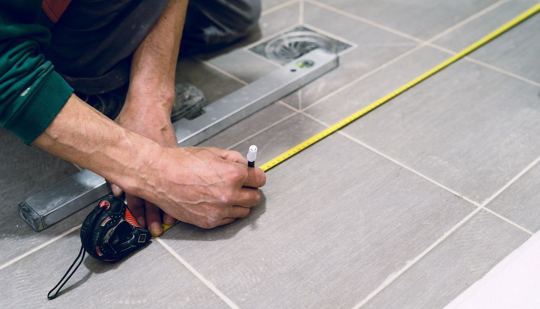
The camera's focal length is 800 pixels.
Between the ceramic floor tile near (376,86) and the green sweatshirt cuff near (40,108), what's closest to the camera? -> green sweatshirt cuff
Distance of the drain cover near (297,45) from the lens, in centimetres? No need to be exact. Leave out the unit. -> 164
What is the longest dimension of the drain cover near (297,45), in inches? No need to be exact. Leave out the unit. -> 8
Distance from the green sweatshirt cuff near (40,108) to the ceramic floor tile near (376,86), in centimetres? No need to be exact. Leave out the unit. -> 65
